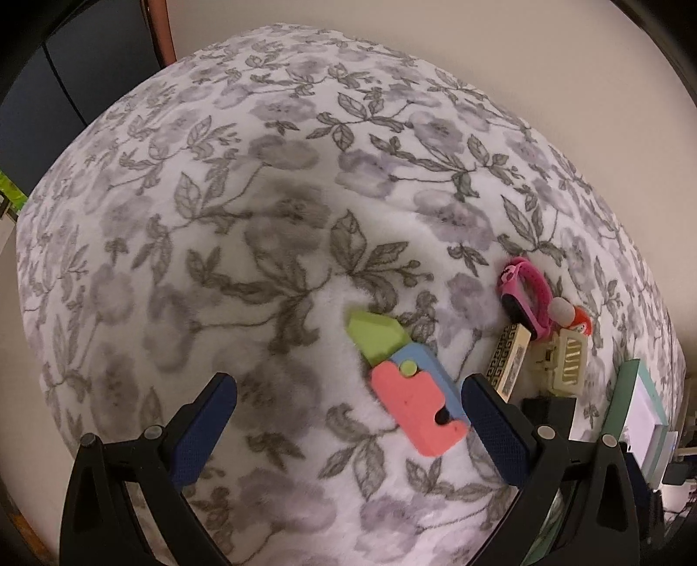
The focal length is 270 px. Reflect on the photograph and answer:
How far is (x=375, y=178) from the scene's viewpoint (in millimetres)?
208

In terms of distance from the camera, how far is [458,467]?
15.0cm

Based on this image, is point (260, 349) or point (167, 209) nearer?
point (260, 349)

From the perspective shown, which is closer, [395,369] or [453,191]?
[395,369]

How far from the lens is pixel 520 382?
0.170m

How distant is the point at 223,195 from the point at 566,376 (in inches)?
12.29

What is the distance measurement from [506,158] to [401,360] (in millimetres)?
267

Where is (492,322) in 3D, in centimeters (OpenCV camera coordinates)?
(11.0, 1.8, 18.2)

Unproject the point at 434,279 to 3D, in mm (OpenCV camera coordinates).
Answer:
(63, -14, 186)

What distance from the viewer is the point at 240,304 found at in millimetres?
169

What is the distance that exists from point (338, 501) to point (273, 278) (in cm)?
15.6

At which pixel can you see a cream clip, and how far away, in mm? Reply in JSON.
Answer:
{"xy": [564, 361], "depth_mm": 155}

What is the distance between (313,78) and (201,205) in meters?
0.229

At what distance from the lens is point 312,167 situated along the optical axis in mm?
206

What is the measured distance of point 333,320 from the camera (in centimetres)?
17.2

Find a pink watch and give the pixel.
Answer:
(525,294)

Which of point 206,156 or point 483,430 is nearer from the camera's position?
point 483,430

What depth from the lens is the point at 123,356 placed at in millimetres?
148

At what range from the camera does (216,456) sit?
0.455ft

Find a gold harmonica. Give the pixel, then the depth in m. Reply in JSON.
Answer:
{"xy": [509, 361], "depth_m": 0.154}
